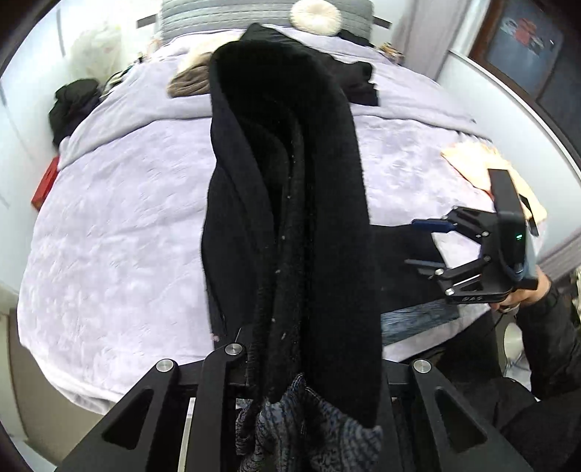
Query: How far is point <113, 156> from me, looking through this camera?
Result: 382 millimeters or so.
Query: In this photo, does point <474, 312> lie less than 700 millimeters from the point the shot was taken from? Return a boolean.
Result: True
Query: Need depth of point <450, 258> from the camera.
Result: It's about 352 millimeters away.
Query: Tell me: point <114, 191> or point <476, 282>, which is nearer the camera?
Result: It looks like point <476, 282> is nearer.
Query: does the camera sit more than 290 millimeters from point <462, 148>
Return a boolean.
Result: True
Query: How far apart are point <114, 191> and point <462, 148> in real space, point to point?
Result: Just about 963 millimeters.
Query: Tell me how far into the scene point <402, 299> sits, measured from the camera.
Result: The depth is 286 millimeters.
